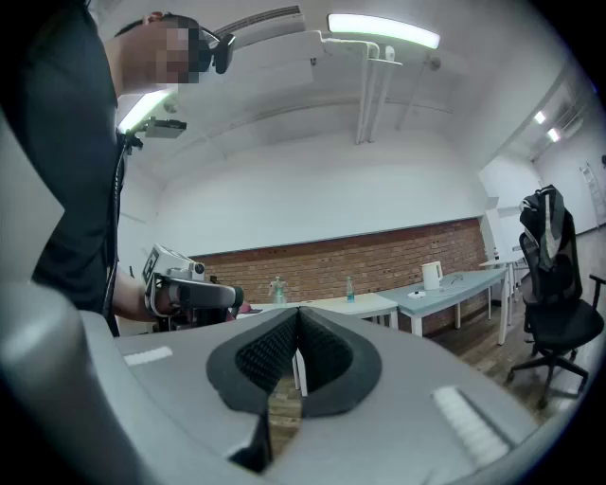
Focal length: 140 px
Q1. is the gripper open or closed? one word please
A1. open

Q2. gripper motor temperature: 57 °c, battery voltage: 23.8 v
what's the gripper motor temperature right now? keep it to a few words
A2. 57 °c

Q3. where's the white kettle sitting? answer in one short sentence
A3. the white kettle is on the table by the brick wall.

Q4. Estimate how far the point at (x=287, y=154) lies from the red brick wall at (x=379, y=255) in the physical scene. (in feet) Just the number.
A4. 5.9

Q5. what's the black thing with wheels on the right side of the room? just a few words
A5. an office chair

